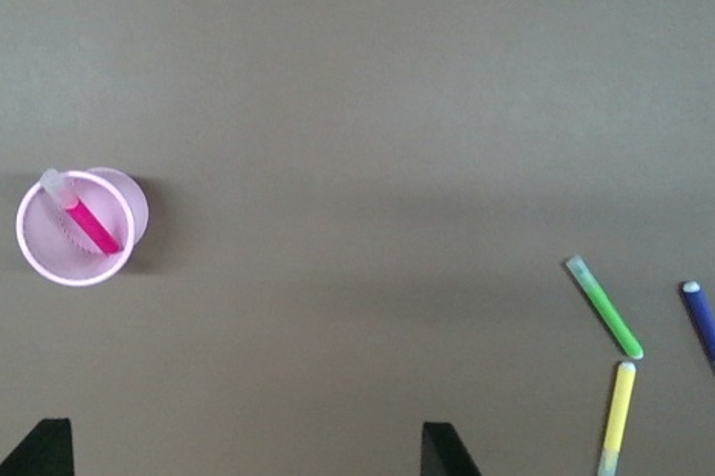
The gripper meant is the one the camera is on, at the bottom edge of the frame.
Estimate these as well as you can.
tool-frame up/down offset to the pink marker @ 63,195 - 0.07 m up
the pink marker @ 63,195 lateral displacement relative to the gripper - 0.16 m left
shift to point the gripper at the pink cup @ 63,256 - 0.18 m left and 0.01 m up
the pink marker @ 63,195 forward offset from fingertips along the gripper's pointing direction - 0.29 m
